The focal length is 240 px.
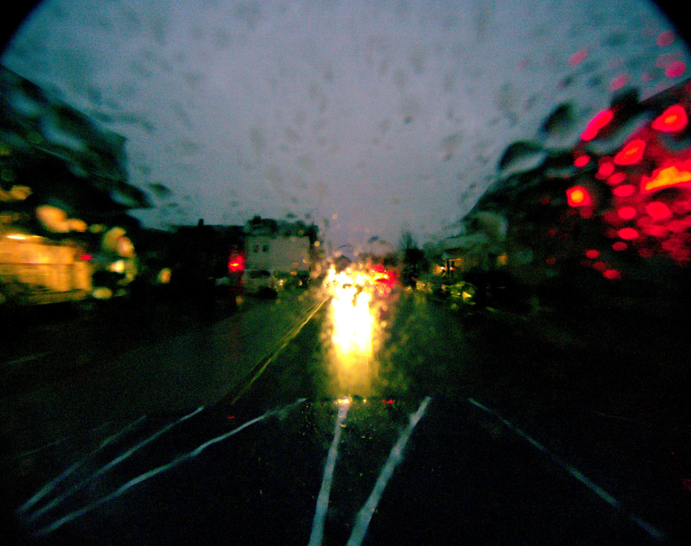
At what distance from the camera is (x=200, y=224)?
1231 inches

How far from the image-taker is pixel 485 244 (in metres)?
20.3

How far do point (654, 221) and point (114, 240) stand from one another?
73.9ft

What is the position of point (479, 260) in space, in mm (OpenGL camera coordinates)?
(11434, 1268, -20877)

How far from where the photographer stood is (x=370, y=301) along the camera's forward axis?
1431cm

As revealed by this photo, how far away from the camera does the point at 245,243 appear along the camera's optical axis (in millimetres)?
30001

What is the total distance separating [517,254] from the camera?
17.5 meters

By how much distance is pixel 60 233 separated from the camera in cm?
1018

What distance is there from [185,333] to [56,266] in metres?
12.1

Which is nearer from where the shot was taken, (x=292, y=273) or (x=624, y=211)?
(x=624, y=211)

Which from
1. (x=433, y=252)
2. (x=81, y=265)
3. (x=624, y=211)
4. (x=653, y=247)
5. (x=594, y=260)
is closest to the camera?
(x=653, y=247)

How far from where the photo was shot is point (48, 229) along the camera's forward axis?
9680mm

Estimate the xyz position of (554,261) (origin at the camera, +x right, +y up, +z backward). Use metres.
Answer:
(12.73, 0.84, -14.88)

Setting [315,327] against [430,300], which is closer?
[315,327]

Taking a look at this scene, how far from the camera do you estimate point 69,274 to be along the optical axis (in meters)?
10.8

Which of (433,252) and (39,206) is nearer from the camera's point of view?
(39,206)

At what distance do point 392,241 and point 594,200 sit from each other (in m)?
22.9

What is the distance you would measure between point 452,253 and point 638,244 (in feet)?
56.2

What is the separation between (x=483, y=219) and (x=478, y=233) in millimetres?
5011

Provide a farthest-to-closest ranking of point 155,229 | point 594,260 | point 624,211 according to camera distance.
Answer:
point 155,229
point 594,260
point 624,211

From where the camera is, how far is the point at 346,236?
3774 cm

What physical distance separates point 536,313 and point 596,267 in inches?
155

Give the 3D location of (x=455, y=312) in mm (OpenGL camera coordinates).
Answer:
(4898, -1666, -10934)
